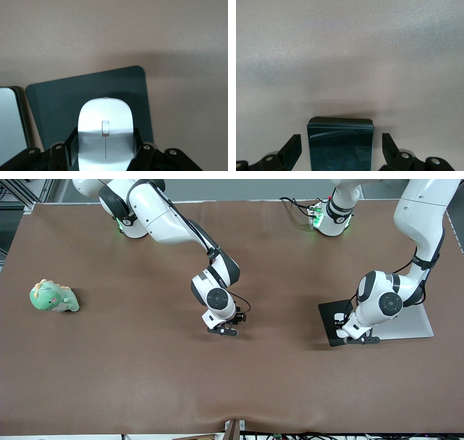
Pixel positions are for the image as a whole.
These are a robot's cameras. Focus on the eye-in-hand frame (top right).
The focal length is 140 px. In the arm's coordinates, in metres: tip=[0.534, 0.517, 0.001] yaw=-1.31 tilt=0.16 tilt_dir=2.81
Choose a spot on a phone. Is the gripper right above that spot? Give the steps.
Phone: pixel (340, 146)
Where the gripper would land: (341, 136)
Offset right in the image ≈ 0.001 m
Offset up in the image ≈ -0.001 m
Image right, in the arm's axes = (cos(yaw), sin(yaw)) = (cos(-1.31), sin(-1.31)) = (0.258, -0.966)
Image up, in the arm's axes = (-sin(yaw), cos(yaw)) = (0.966, 0.258)
Move = offset right × image right + offset up × image up = 0.001 × (0.258, -0.966) + (-0.001) × (0.966, 0.258) = (-0.001, -0.001) m
Target = tip + move = (0.534, 0.517) + (-0.001, -0.001) = (0.533, 0.516) m
Distance to move = √((-0.001)² + (-0.001)²) = 0.001 m
Lined up (within 0.02 m)? 0.001 < 0.02, so yes
